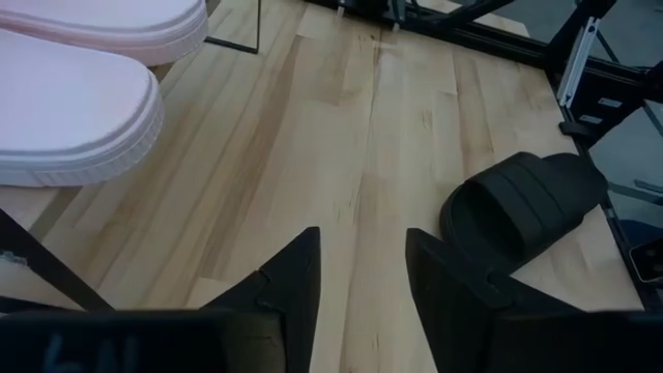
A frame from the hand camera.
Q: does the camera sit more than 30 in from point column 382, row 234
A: No
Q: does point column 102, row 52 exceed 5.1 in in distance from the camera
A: Yes
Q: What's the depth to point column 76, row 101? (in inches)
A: 6.3 in.
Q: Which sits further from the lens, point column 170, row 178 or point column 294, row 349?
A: Point column 170, row 178 lies farther out.
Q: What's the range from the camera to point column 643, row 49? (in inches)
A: It's roughly 95.0 in from the lens.
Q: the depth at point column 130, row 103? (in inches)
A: Looks like 6.6 in.
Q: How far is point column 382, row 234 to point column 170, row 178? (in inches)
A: My estimate is 9.1 in.
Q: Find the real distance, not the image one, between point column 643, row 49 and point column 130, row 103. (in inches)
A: Looks like 133.8 in.
